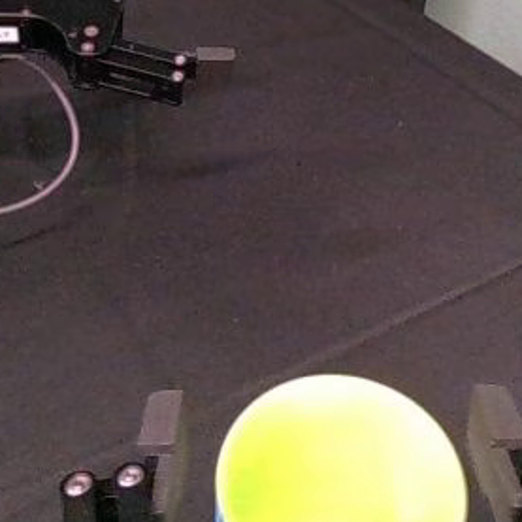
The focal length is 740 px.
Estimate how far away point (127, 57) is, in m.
0.344
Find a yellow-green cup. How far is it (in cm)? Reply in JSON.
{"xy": [338, 473], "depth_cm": 21.9}
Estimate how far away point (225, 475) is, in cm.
19.2
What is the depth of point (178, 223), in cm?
41.1
